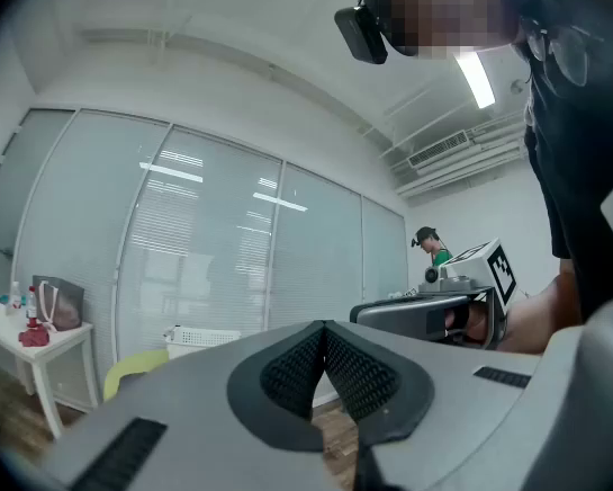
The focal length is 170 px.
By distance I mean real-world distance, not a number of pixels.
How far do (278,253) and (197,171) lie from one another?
91.6cm

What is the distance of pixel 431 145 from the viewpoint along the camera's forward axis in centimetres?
181.2

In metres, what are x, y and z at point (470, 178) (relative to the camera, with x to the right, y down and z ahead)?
(2.422, -0.991, 1.748)

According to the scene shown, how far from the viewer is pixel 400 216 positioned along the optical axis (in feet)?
7.929

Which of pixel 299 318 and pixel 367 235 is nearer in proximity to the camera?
pixel 299 318

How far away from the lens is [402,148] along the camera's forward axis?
6.948 ft

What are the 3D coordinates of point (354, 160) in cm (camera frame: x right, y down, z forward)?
(63.7, -114.8, 206.7)

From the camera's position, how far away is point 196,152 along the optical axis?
3.765 feet

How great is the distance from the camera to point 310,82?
1.489 meters

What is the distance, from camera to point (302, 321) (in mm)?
1385

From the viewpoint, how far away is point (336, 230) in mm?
1722

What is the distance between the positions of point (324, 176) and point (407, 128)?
1532 mm

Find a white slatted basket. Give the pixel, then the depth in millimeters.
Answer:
[203, 337], 831 millimeters

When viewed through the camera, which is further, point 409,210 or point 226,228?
point 409,210

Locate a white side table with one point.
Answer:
(48, 350)

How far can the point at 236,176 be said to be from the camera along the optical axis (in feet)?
4.268

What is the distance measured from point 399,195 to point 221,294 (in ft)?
9.199

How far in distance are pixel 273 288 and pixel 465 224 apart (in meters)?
2.594

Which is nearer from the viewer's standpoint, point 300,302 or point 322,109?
point 300,302
